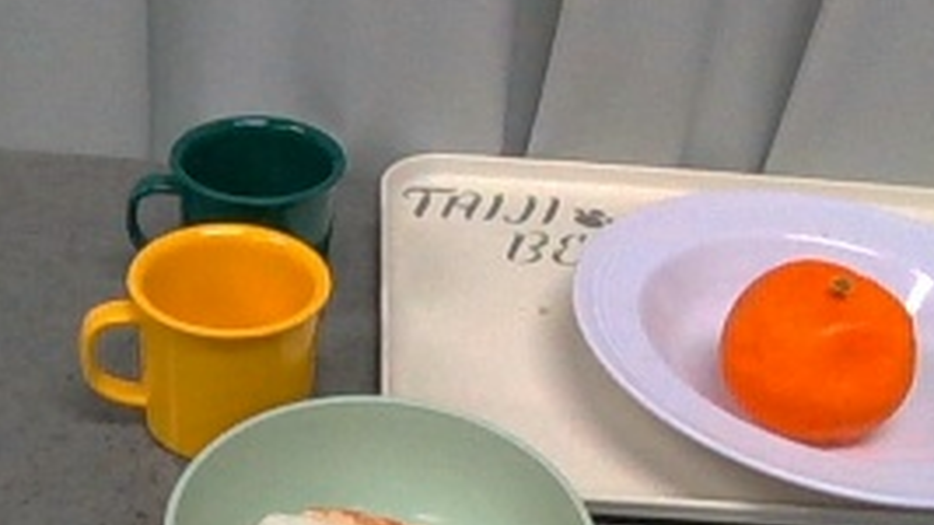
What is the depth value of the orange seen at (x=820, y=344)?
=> ~53.8 centimetres
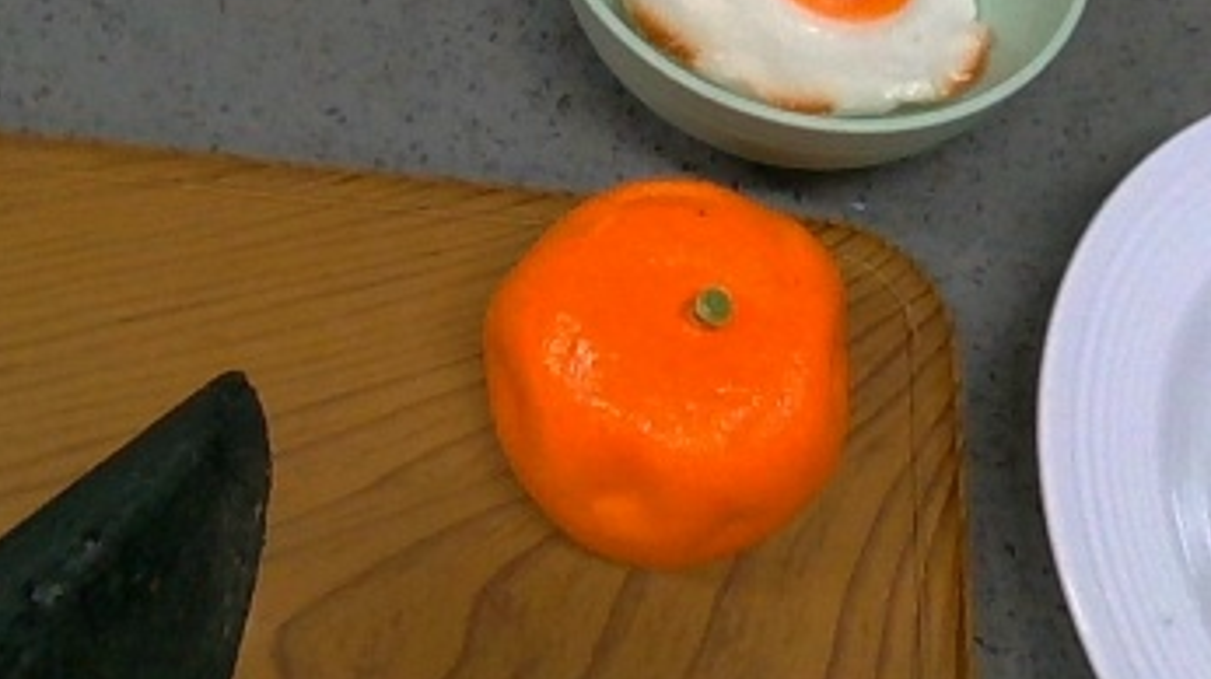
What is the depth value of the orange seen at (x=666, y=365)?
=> ~25.4 centimetres
